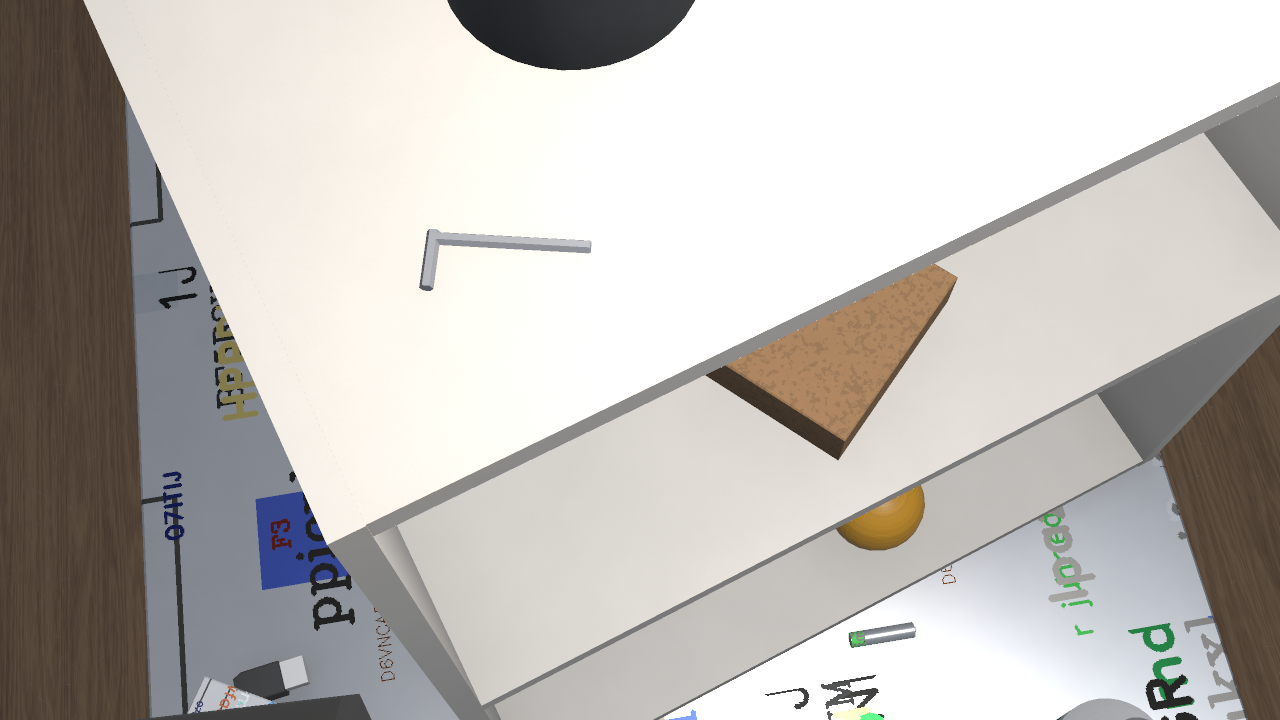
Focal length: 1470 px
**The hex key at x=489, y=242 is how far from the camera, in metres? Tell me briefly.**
The depth of the hex key at x=489, y=242 is 0.441 m.

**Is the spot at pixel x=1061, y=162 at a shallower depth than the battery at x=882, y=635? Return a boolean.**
true

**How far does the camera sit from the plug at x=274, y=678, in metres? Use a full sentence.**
The range from the camera to the plug at x=274, y=678 is 0.976 m.

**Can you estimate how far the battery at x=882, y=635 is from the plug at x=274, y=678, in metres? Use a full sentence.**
Between the plug at x=274, y=678 and the battery at x=882, y=635, the distance is 0.407 m.

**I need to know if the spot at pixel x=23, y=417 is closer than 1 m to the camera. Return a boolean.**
false

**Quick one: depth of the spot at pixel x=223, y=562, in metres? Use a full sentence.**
The distance from the camera to the spot at pixel x=223, y=562 comes out to 1.023 m.

